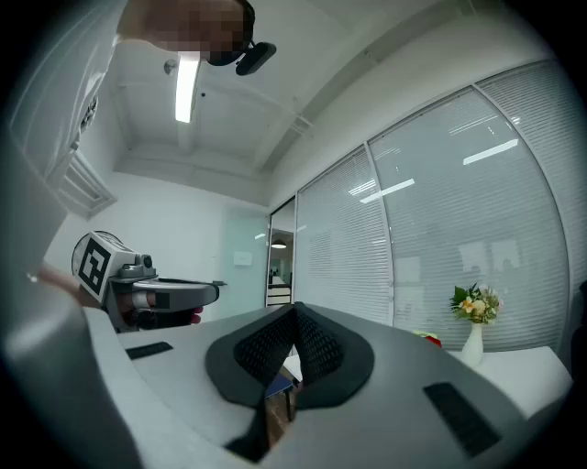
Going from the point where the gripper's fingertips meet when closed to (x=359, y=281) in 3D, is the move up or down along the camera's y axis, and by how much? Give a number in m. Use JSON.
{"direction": "down", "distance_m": 0.306}

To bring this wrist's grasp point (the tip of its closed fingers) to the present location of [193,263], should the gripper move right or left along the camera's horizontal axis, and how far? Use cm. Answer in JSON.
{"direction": "left", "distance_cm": 152.3}

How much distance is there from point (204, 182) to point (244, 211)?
35.70 inches

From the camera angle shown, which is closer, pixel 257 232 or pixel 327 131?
pixel 327 131

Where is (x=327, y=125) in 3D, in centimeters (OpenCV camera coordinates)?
(45.4, -152.3, 160.4)

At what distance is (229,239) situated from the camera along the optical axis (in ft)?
7.150

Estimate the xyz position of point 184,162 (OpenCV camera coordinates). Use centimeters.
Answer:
(-205.5, -134.0, 200.2)

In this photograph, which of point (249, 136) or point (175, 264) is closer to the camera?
point (175, 264)

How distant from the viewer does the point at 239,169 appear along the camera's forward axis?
2.625 m

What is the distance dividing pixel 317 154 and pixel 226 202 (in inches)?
67.68

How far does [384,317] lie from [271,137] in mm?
2729

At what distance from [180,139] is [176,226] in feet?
5.389

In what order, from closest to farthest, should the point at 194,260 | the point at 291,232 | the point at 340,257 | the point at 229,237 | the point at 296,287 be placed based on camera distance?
the point at 340,257 → the point at 296,287 → the point at 194,260 → the point at 229,237 → the point at 291,232

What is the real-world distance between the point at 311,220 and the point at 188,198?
6.654 ft

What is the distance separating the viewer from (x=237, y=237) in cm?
225.8

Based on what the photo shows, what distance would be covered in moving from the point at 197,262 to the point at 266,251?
1.181m

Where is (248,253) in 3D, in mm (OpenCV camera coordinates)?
(-816, 329, 2314)

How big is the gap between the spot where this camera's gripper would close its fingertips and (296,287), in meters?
1.573

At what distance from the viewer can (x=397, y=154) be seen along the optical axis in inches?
32.12

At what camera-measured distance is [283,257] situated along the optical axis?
2756 mm

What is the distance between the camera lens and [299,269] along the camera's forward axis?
1.588m

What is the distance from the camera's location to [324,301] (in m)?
1.199

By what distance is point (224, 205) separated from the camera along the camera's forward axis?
2248 millimetres

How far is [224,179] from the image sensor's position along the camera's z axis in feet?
7.840

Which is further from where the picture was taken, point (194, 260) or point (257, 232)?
point (257, 232)

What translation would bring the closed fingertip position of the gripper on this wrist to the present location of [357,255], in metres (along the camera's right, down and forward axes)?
(0.493, 0.110, 0.918)

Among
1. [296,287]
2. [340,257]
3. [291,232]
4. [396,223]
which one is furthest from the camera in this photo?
[291,232]
